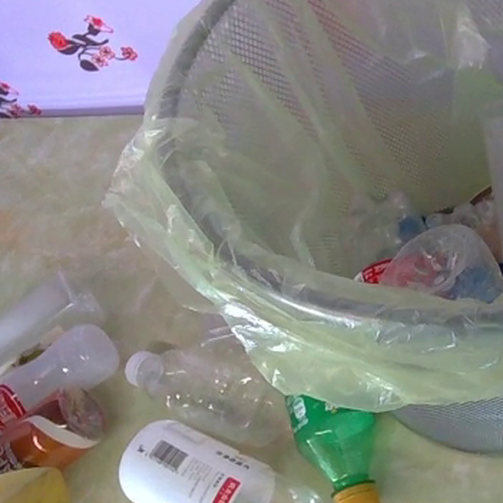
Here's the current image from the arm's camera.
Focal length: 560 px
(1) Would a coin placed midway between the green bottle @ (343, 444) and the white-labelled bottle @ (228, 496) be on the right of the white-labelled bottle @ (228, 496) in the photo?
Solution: Yes.
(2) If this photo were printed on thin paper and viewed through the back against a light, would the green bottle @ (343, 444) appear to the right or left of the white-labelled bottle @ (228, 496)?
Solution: Left.
